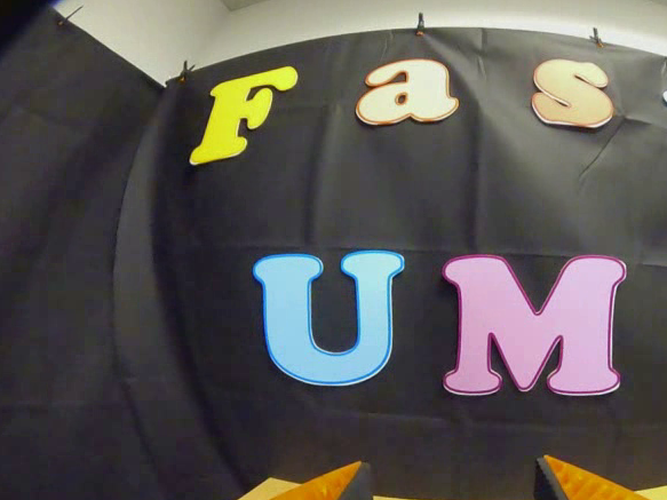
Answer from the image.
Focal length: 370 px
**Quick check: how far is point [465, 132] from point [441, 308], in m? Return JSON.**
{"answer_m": 0.444}

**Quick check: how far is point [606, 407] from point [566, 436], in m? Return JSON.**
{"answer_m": 0.110}

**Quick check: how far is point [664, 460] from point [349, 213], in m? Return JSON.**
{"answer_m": 0.952}

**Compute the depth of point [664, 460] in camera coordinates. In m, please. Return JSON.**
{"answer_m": 0.402}

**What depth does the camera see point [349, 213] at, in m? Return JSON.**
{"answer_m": 0.804}

